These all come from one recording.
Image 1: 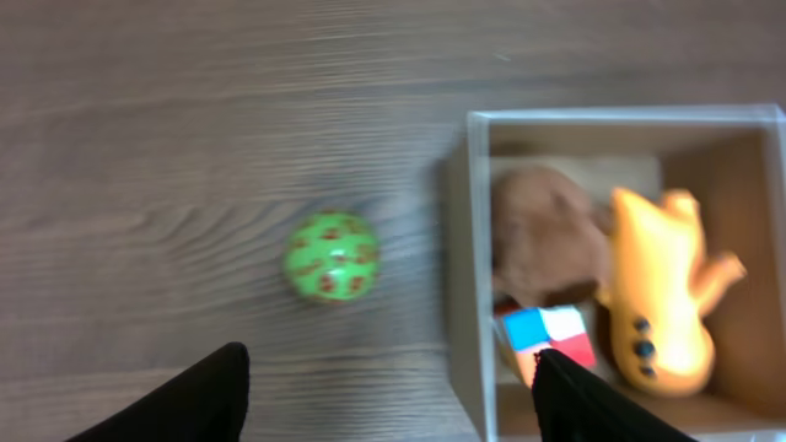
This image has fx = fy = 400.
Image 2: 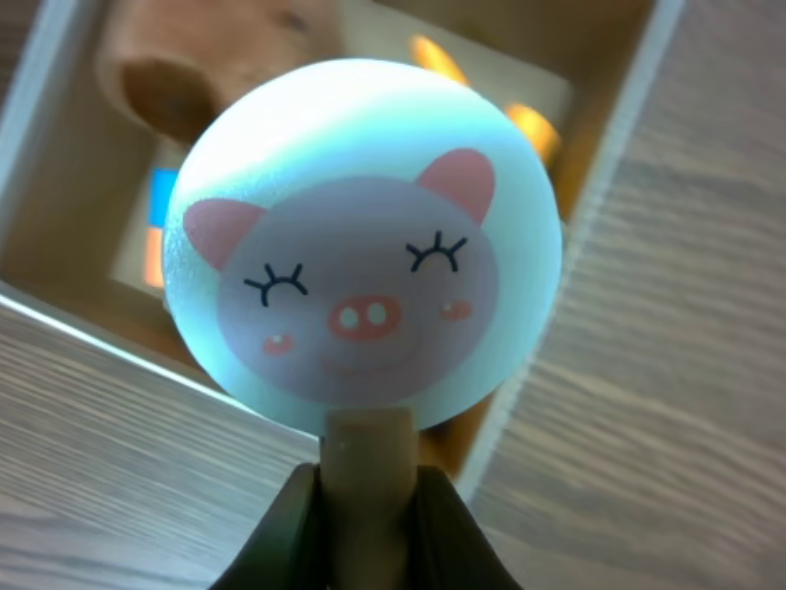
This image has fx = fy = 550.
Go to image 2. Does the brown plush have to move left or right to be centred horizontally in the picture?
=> Right
